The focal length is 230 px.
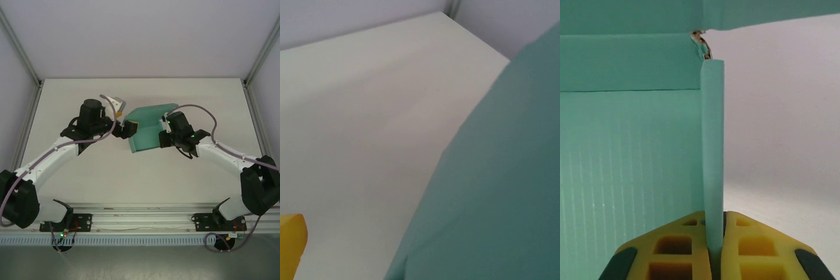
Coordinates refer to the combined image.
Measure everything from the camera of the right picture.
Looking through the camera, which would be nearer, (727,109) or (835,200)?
(835,200)

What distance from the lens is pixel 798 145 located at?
0.192m

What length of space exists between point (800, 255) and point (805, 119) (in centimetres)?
16.0

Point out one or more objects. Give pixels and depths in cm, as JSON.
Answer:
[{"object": "base panel", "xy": [618, 175], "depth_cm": 13.3}]

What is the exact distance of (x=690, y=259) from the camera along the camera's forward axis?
60mm

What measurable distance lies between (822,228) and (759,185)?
5.9 centimetres

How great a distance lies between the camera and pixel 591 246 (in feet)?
0.434

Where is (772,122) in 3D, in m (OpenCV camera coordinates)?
(0.066, -0.016, 0.204)

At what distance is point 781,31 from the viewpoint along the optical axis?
0.725 feet

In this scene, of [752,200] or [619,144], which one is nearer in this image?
[619,144]

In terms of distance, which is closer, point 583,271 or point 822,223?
point 583,271

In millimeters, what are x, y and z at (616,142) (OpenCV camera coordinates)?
(-48, 2, 134)

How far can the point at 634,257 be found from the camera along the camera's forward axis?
6.2 cm

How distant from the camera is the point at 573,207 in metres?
0.134

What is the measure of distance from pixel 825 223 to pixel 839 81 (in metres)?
0.123

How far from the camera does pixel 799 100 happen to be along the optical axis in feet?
0.658

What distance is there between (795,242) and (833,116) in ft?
0.525

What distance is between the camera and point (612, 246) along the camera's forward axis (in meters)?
0.131
